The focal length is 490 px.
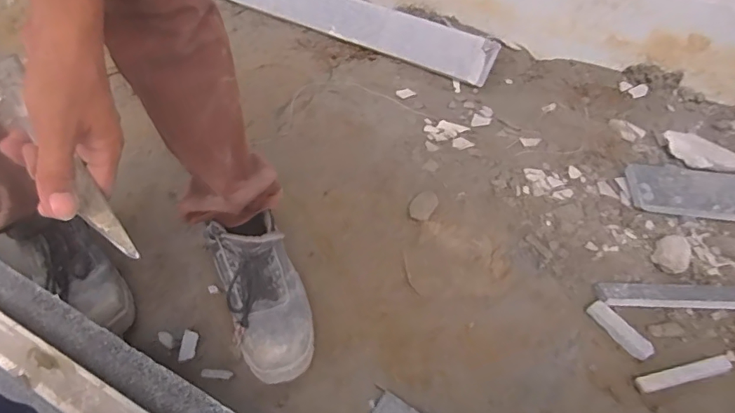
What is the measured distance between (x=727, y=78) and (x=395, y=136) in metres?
0.698

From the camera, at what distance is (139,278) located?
728 mm

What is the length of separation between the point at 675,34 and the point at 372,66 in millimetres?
580

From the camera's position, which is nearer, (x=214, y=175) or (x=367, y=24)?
(x=214, y=175)

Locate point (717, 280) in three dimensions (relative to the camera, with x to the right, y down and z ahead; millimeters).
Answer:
(529, 115, 836)

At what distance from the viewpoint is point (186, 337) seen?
669mm

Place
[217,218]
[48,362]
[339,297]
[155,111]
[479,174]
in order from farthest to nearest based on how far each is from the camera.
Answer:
1. [479,174]
2. [339,297]
3. [217,218]
4. [155,111]
5. [48,362]

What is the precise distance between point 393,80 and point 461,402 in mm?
677

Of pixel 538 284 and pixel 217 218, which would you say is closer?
pixel 217 218

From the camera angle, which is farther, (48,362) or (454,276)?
(454,276)

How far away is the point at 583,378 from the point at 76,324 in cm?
65.2

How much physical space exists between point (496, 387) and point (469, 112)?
557 mm

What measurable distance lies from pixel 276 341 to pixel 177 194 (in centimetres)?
36.1

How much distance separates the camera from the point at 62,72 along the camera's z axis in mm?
314

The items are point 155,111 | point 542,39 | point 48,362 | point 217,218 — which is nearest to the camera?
point 48,362

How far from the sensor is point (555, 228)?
0.861 metres

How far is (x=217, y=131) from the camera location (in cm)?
50.2

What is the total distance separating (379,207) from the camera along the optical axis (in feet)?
2.803

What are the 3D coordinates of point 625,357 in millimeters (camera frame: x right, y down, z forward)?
(354, 213, 740)

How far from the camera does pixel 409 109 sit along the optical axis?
3.292 feet

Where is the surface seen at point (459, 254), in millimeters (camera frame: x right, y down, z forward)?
(142, 79, 813)

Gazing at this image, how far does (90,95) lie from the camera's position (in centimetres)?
32.7

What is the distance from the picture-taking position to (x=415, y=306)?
74.9 centimetres
